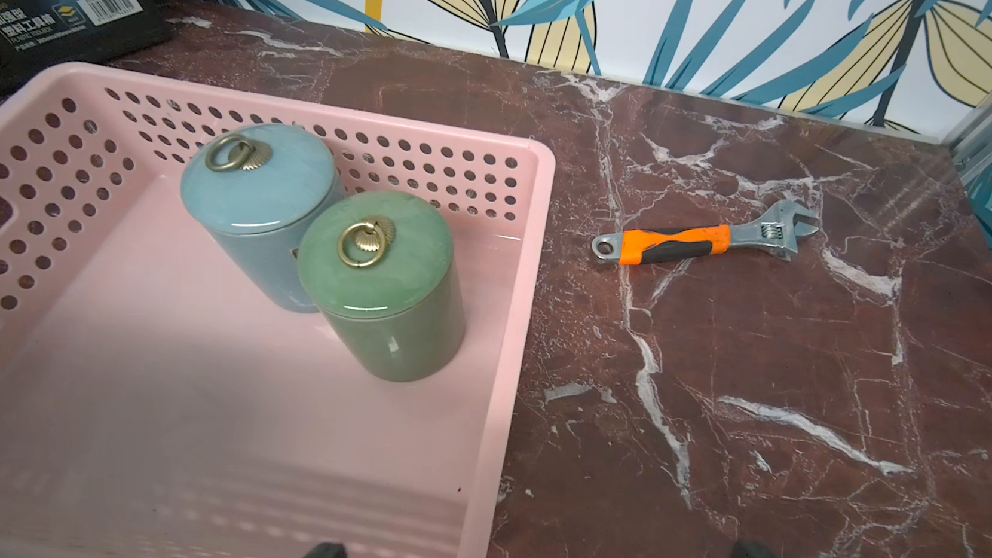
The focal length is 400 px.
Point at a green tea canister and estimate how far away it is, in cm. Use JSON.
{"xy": [377, 258], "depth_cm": 19.8}
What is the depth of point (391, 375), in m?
0.26
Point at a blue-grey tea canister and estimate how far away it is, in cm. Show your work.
Position in the image: (260, 183)
Edges: (229, 255), (333, 160)
Span in the image = sqrt((333 - 229)^2 + (255 - 160)^2) = 141 px
Real span ≈ 7.9 cm
Distance from the camera = focal length * real span / span in the image = 400 * 7.9 / 141 = 22.4 cm
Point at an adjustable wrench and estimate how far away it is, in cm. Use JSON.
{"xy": [698, 239], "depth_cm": 32.9}
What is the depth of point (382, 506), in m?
0.24
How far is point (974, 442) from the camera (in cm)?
28.2
